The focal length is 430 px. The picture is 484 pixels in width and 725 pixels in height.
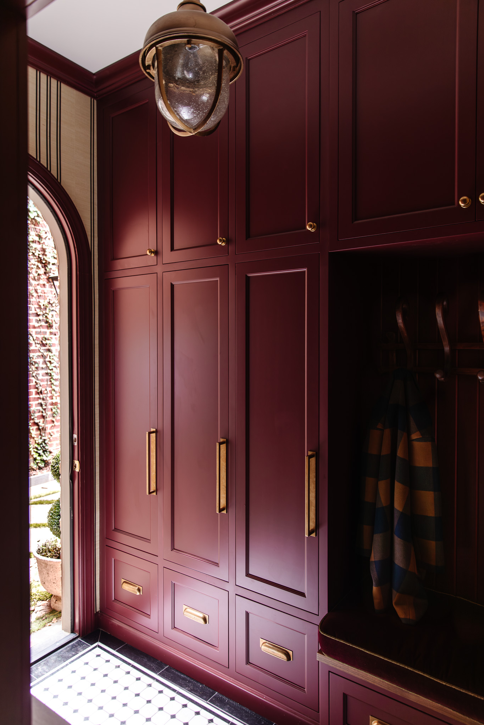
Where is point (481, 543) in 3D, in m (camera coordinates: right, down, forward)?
(0.88, 0.67, 1.57)

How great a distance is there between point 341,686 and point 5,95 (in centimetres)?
179

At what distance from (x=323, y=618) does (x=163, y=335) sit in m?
1.33

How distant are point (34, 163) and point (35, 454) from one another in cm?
335

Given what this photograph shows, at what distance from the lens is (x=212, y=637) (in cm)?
186

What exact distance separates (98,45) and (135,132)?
0.39 meters

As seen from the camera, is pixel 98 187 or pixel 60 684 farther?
pixel 98 187

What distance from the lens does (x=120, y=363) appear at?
2244 mm

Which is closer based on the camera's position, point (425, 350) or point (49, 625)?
point (425, 350)

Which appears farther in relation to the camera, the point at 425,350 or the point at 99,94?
the point at 99,94

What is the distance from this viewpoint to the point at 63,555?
90.0 inches

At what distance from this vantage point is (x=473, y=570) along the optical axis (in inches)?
62.5

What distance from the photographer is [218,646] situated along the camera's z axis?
72.4 inches

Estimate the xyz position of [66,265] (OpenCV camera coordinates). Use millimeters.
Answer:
(-931, -515, 2273)

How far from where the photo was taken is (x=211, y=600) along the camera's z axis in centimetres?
186

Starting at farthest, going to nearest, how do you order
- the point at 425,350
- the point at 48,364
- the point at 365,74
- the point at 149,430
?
the point at 48,364 → the point at 149,430 → the point at 425,350 → the point at 365,74

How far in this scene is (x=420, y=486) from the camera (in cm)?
154

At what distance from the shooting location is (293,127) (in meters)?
1.58

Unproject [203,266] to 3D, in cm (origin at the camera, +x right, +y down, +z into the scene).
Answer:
(-17, -42, 187)

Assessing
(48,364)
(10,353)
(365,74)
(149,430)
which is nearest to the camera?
(10,353)

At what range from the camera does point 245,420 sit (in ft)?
5.70

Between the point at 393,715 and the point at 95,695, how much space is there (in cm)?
127

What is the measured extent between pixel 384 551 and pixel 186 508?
34.2 inches
